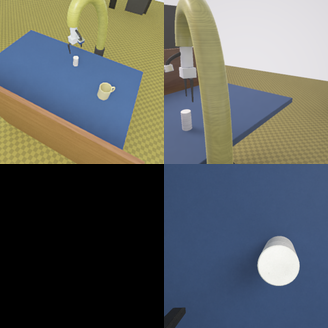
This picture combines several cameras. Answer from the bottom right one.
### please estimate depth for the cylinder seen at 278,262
16.7 centimetres

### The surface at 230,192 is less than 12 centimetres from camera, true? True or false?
false

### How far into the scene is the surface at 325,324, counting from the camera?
24.7 centimetres

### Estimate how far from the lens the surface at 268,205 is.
23.6 centimetres

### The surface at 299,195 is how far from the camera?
22.7 centimetres

